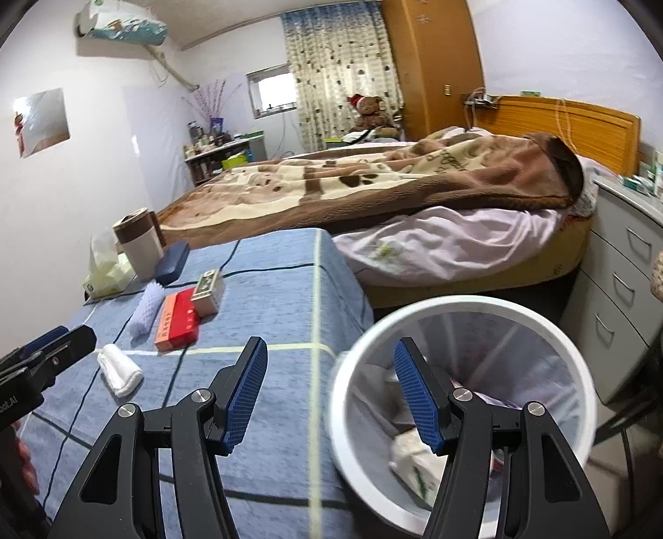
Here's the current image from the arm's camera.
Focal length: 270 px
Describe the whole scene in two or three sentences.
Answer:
Black gripper jaws with blue pads reach into a bedroom, where a table with a blue cloth holds a few small items beside a lined waste bin. Behind them is a bed with a brown and cream blanket, with a patterned curtain and a tall wooden cabinet further back. A grey set of drawers stands on the right.
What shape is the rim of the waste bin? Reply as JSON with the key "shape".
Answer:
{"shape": "round"}
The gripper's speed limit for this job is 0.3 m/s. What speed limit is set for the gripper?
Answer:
The gripper's speed limit is 0.3 m/s.
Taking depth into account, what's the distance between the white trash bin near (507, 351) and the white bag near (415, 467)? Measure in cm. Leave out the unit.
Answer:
16.7
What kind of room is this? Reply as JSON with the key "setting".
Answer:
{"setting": "bedroom"}
